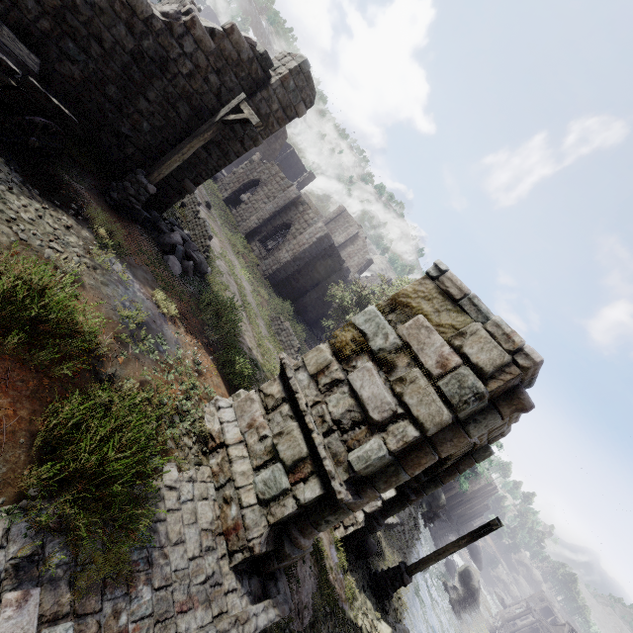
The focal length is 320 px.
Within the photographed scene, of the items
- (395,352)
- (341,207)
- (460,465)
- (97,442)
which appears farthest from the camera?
(341,207)

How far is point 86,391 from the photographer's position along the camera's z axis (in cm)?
471

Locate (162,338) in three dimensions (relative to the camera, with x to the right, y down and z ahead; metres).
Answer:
(-3.37, 0.49, 6.93)

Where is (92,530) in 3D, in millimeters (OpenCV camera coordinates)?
(-2672, 2554, 3775)

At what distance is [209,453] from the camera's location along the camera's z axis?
21.2 feet

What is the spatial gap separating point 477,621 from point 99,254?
44.8 m

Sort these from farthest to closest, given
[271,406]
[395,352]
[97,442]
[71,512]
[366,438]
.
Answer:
[271,406]
[395,352]
[366,438]
[97,442]
[71,512]

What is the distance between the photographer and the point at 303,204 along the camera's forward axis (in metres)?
25.2

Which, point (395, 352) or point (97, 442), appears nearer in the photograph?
point (97, 442)

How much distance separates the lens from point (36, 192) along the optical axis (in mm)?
6133

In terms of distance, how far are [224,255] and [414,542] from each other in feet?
82.5

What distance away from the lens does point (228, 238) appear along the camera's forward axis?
20688 millimetres

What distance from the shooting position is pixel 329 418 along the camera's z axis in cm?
593

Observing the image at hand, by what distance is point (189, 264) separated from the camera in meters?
10.7

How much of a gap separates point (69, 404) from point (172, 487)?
224 cm

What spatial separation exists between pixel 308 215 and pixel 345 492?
22.2 meters

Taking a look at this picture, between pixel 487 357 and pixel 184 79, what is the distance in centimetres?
1072

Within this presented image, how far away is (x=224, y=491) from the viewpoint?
19.5 ft

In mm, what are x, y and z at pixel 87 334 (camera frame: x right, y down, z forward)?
(-3431, 274, 4742)

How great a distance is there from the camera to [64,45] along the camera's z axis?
25.1 ft

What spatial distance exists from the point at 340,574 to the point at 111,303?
940 cm

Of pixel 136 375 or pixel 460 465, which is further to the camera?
pixel 460 465

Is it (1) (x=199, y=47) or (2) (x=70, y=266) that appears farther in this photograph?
(1) (x=199, y=47)
